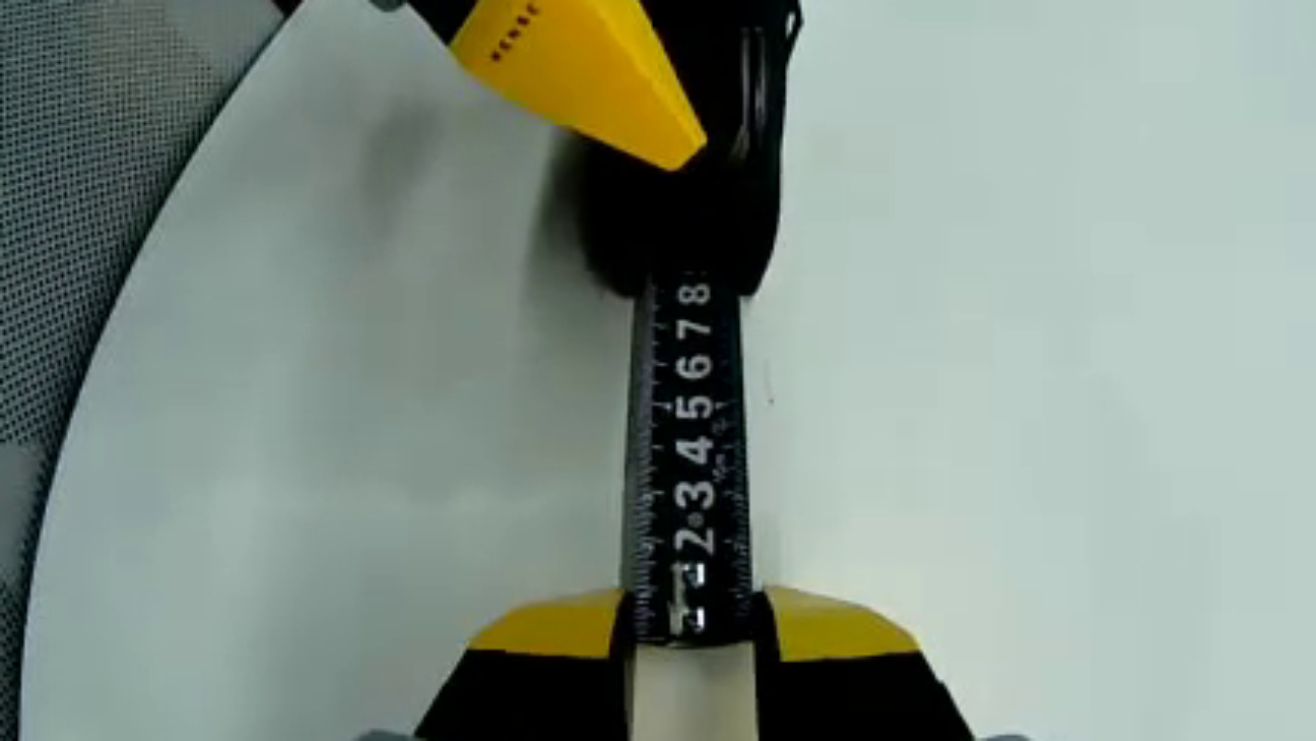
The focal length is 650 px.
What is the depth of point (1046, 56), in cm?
23.1
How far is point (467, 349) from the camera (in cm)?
16.4
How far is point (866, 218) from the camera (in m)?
0.18
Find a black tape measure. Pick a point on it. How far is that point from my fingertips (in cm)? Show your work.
Where the fingertips would meet: pixel (696, 583), depth: about 12.5 cm
Black tape measure: pixel (689, 544), depth: about 11.7 cm
Ahead = object depth - fingertip depth = 11.7 - 12.5 = -0.8 cm
Right of the fingertips: about -0.2 cm
Down from the fingertips: about -1.3 cm
Straight-line distance = sqrt(ahead^2 + right^2 + down^2) = sqrt((-0.8)^2 + (-0.2)^2 + (-1.3)^2) = 1.5 cm
